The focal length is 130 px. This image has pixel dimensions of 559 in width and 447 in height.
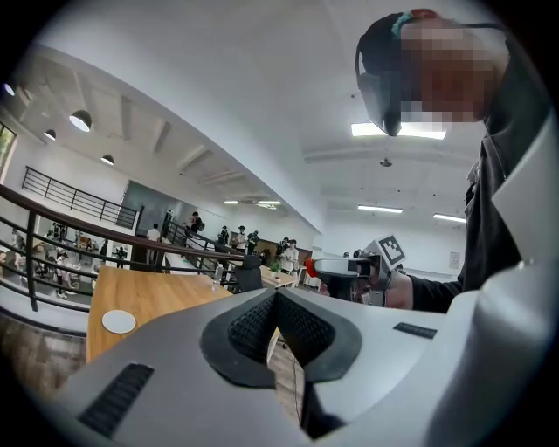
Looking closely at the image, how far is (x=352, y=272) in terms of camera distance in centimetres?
22.2

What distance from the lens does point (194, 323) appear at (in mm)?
59

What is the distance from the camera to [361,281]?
231 millimetres

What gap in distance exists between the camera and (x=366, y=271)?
22.9 cm

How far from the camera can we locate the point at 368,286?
226 millimetres

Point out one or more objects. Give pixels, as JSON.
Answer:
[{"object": "white disc", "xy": [119, 321]}]

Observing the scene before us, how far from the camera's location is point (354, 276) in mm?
221

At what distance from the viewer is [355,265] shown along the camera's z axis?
0.227 meters
